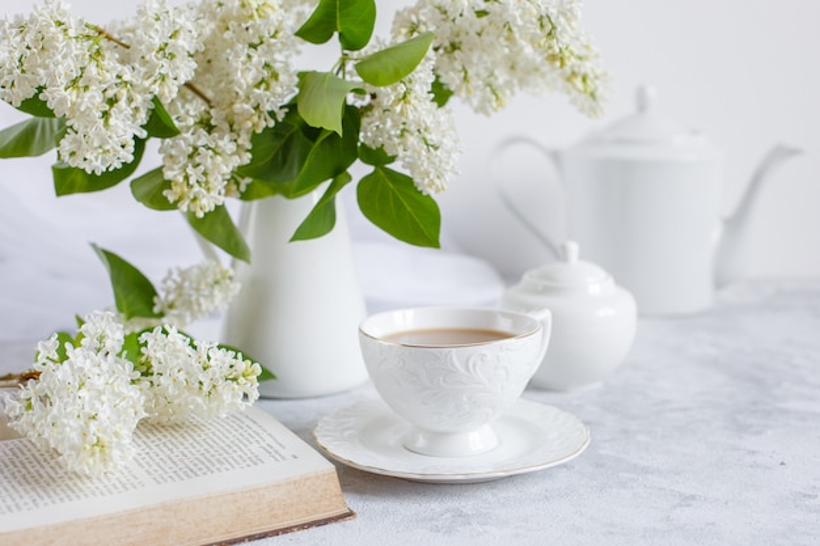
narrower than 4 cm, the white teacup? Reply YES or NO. NO.
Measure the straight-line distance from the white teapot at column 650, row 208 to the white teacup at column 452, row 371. Approx. 41.9 cm.
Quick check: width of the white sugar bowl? Approx. 9.0 cm.
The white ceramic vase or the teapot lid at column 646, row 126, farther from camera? The teapot lid.
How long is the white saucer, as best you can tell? Approx. 15.1 cm.
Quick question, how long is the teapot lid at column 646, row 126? Approx. 8.8 cm.
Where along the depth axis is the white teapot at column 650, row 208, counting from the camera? Approx. 117.2 cm.
